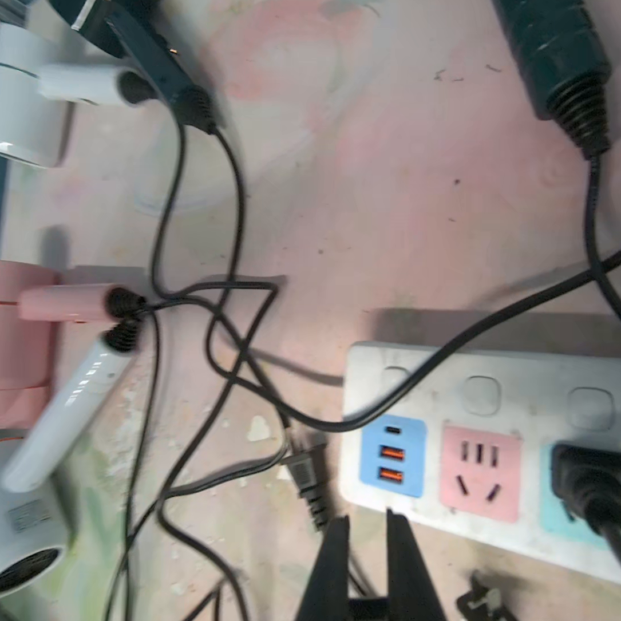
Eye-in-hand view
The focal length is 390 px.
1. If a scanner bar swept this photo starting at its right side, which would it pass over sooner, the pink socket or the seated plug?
the seated plug
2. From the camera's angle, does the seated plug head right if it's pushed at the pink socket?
no
